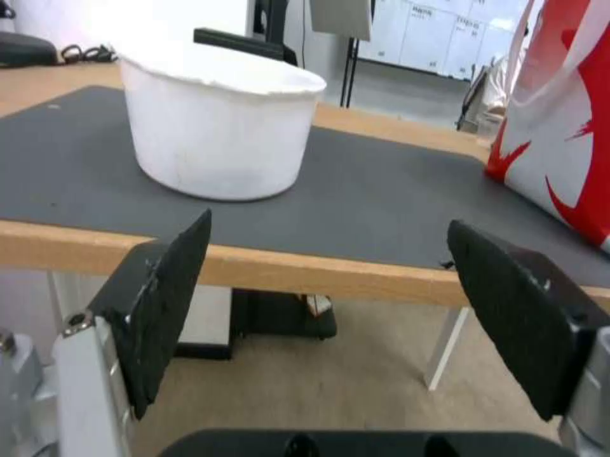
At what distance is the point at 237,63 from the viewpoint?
452mm

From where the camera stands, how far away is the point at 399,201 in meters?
0.420

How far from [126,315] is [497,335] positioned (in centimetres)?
11.1

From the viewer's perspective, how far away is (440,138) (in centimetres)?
80.3

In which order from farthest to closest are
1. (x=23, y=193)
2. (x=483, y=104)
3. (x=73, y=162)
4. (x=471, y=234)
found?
1. (x=483, y=104)
2. (x=73, y=162)
3. (x=23, y=193)
4. (x=471, y=234)

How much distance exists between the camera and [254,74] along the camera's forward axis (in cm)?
44.8

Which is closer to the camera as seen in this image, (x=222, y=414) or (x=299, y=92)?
(x=299, y=92)

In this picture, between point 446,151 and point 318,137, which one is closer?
point 318,137

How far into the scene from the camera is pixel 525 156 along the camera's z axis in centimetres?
48.6

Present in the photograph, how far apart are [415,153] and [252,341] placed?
0.914 m

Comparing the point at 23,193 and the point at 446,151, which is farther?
the point at 446,151

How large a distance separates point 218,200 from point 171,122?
0.251 feet

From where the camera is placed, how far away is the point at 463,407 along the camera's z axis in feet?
4.035

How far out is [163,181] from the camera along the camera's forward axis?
0.322 m

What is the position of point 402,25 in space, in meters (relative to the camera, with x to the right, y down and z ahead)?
(0.888, -1.400, 2.786)

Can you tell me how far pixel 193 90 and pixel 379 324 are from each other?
1.388 m

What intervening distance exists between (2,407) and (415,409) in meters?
1.315

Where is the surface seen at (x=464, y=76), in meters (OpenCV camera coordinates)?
(1.571, -1.142, 3.018)

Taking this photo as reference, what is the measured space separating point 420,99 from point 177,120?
3.367m

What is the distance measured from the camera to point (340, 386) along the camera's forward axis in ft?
3.926

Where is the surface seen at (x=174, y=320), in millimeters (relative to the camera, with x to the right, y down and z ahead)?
(-42, 22, 98)

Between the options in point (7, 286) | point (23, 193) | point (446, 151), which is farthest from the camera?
point (7, 286)

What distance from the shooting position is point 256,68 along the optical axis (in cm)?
44.8
